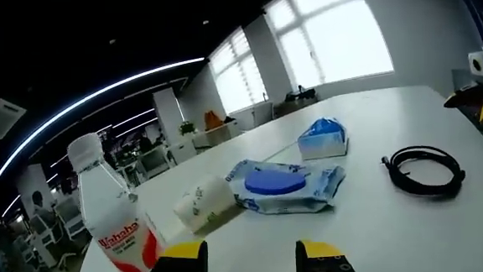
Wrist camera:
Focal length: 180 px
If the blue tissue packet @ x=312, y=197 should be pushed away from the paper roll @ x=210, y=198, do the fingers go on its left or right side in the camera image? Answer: left
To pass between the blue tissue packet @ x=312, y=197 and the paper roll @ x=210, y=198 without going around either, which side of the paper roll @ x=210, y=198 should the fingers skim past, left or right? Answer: right
